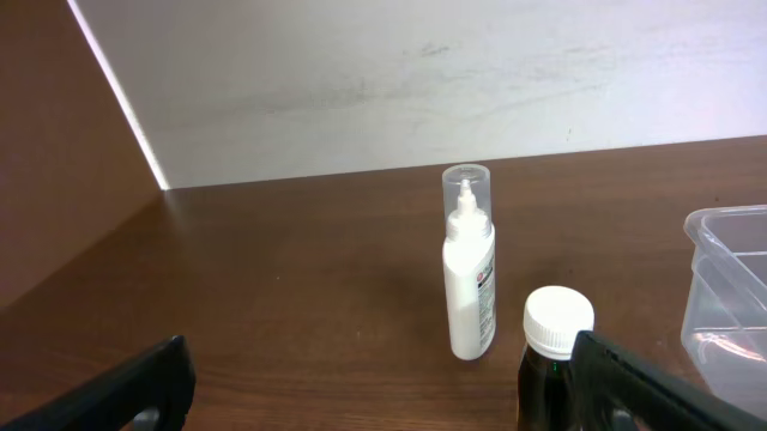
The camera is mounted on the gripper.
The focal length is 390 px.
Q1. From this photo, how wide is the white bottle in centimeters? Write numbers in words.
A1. Three centimetres.

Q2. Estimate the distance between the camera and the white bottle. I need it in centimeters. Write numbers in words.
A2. Twenty-five centimetres.

